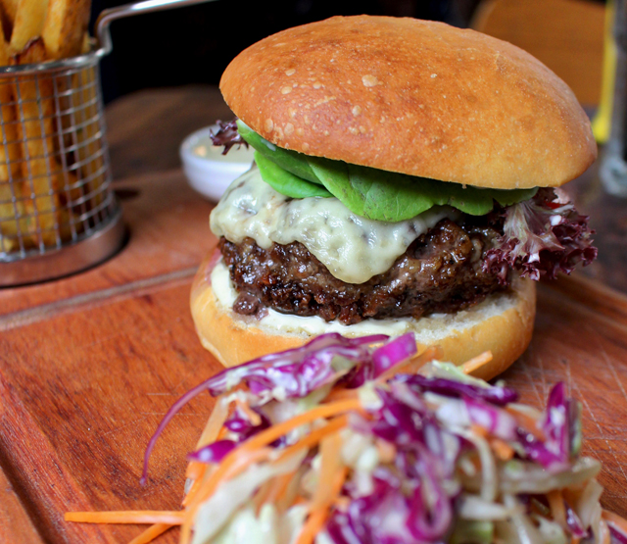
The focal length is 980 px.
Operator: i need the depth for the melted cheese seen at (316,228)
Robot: 294 mm.
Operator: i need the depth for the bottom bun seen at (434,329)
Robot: 304 mm.
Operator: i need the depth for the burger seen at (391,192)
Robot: 288 mm.
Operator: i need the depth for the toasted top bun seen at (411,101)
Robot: 278 mm.
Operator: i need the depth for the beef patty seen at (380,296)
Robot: 298 mm.
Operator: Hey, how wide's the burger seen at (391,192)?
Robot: Something like 108 mm.
